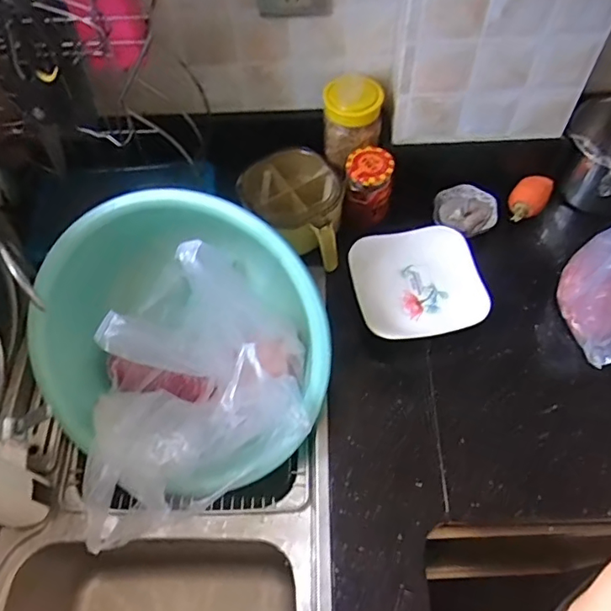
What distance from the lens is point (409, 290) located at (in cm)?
75.8

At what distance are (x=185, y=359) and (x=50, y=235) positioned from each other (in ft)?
1.136

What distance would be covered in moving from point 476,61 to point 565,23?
103 millimetres

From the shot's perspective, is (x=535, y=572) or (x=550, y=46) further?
(x=535, y=572)

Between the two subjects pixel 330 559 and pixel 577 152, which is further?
pixel 577 152

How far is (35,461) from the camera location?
0.695 m

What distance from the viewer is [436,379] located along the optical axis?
2.302ft

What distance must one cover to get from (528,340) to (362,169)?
326 mm

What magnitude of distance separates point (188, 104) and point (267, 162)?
137 mm

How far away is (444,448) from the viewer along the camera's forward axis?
0.656m

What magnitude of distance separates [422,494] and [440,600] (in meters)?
0.731

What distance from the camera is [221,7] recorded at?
694 mm

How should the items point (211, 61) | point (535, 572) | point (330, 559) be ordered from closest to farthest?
point (330, 559)
point (211, 61)
point (535, 572)

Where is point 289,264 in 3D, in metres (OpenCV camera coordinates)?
(-0.019, -0.048, 0.634)

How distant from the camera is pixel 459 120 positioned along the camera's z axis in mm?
774

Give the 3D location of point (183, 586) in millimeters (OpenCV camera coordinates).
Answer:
(-180, 415, 790)

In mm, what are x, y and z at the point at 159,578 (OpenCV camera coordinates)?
(-216, 404, 791)

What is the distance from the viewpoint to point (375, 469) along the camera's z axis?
25.54 inches

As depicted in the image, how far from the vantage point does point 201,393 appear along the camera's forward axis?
0.766 m

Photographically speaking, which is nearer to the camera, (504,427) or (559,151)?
(504,427)

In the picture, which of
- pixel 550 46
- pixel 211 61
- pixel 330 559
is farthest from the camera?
pixel 211 61

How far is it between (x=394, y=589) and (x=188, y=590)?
1.187 feet

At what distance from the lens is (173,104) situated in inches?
30.51
